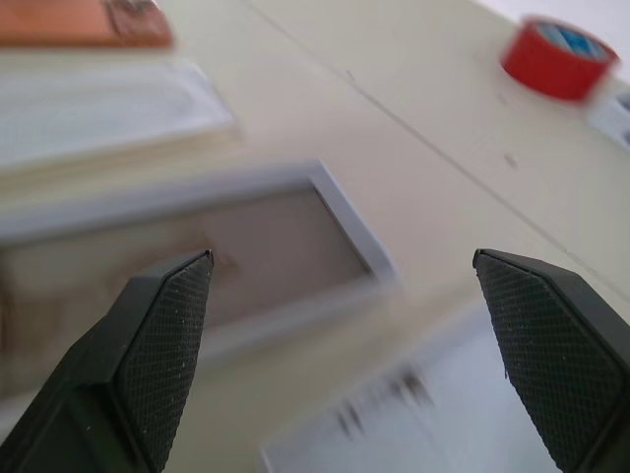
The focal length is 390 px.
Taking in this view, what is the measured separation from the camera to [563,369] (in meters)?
0.068

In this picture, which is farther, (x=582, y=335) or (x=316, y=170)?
(x=316, y=170)

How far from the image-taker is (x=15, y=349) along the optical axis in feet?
0.482

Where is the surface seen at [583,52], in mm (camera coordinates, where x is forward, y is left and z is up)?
(411, -292, 197)

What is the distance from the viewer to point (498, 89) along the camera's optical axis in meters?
0.417

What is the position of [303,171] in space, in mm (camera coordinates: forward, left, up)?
(253, 4, 42)

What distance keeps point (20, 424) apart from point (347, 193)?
0.700 feet

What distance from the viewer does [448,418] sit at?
171mm

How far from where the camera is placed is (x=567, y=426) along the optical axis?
0.219 ft

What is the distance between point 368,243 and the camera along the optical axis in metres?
0.225

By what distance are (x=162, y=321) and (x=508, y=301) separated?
0.073 metres

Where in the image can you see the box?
(265,247)

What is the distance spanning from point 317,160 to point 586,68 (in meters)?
0.346

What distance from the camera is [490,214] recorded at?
273mm

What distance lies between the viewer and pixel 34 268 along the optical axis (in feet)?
0.557

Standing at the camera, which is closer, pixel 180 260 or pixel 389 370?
pixel 180 260

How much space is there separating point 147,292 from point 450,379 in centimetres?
15.9

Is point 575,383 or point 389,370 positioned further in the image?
point 389,370
